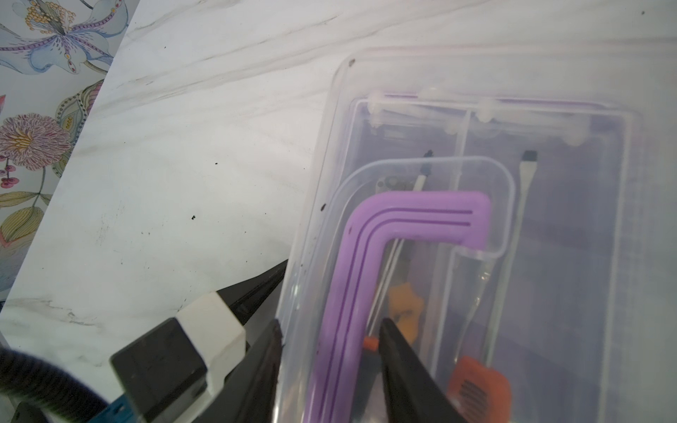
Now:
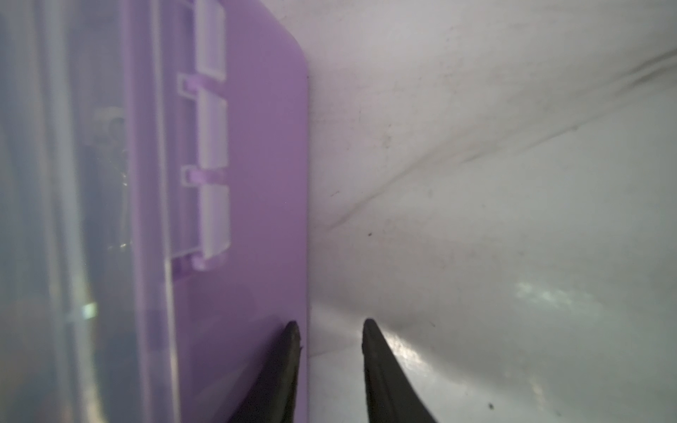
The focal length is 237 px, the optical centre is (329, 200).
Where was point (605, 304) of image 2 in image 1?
out of view
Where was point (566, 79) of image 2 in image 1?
out of view
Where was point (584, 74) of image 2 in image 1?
out of view
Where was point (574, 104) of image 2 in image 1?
out of view
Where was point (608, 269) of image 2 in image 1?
out of view
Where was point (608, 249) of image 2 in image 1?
out of view
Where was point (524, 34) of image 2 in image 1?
out of view
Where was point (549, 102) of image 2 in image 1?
out of view
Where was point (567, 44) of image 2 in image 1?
out of view
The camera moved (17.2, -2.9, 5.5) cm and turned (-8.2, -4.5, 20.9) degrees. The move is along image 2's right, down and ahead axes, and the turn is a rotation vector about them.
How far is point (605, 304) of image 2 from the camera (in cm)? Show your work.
Same point in image 1: out of view, so can't triangulate
Depth ≈ 7.3 cm
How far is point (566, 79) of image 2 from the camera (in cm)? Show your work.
Same point in image 1: out of view, so can't triangulate
Depth ≈ 7.2 cm
